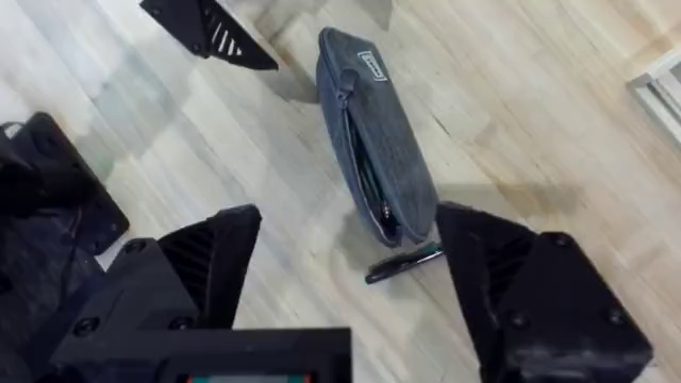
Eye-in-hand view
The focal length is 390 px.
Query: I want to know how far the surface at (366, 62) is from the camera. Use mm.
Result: around 399 millimeters
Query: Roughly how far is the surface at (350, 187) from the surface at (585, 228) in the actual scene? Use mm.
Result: around 254 millimeters
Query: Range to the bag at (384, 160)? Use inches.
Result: around 14 inches
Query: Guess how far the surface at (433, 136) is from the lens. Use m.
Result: around 0.44 meters
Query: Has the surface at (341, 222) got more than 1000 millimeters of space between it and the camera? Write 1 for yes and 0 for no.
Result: 0
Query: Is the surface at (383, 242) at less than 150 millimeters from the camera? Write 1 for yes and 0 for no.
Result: 0
